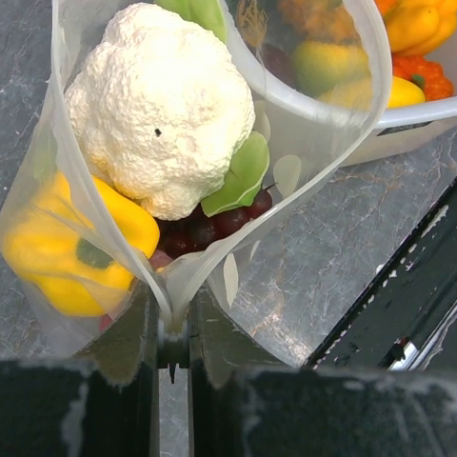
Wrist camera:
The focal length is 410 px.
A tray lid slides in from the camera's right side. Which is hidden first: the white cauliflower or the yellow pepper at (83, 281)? the white cauliflower
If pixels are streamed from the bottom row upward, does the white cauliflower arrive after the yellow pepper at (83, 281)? yes
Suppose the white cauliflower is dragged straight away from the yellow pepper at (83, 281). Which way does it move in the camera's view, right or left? right
